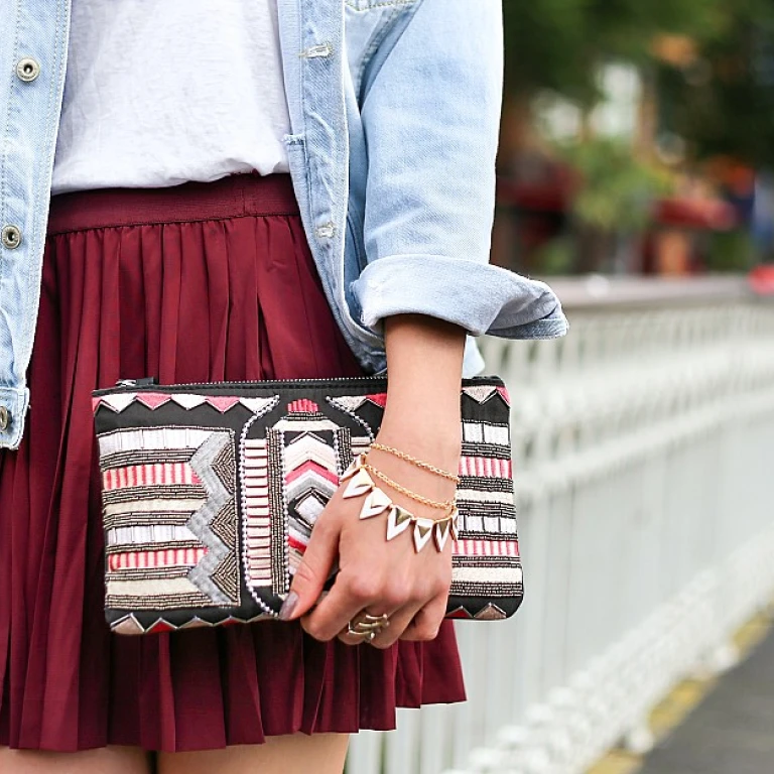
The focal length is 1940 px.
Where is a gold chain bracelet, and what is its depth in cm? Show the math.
Pixel: (396, 511)
Edge pixels: (342, 476), (457, 539)
Span in the image = √((457 − 342)² + (539 − 476)²) = 131 px
Actual span ≈ 7.9 cm
Distance = focal length × actual span ÷ span in the image = 1940 × 7.9 ÷ 131 = 117.0 cm
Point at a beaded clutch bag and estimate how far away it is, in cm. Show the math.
Pixel: (271, 492)
Edge pixels: (102, 498), (510, 486)
Span in the image = √((510 − 102)² + (498 − 486)²) = 408 px
Actual span ≈ 25.0 cm
Distance = focal length × actual span ÷ span in the image = 1940 × 25.0 ÷ 408 = 118.9 cm
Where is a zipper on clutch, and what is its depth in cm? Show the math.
Pixel: (263, 384)
Edge pixels: (94, 393), (499, 381)
Span in the image = √((499 − 94)² + (393 − 381)²) = 405 px
Actual span ≈ 25.1 cm
Distance = focal length × actual span ÷ span in the image = 1940 × 25.1 ÷ 405 = 120.2 cm
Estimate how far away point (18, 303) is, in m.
1.22
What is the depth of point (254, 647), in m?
1.23
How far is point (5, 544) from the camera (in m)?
1.23
